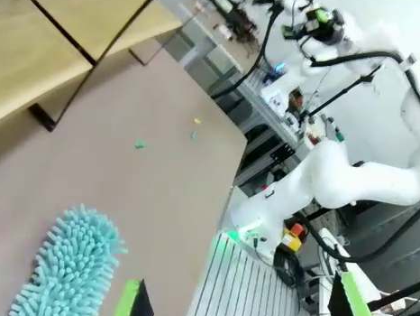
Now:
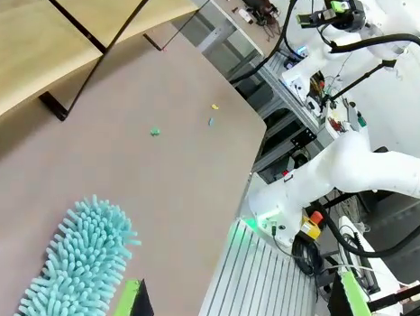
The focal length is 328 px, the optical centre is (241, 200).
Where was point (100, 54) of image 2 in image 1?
[90, 67]
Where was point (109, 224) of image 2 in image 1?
[97, 232]
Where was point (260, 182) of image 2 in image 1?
[240, 196]
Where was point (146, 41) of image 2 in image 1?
[131, 57]
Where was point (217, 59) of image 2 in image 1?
[198, 75]
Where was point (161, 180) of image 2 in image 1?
[146, 191]
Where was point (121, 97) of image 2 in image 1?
[107, 110]
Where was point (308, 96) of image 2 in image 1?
[287, 111]
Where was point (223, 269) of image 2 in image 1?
[207, 280]
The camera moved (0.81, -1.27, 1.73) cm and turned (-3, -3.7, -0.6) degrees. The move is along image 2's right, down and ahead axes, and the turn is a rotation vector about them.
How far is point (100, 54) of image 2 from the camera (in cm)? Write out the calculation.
In image 1: (90, 67)
Lens distortion: too large to triangulate
Depth by eye ~ 40.0 cm
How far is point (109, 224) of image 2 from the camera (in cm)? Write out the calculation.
In image 1: (97, 232)
Lens distortion: too large to triangulate
Depth by eye ~ 44.8 cm
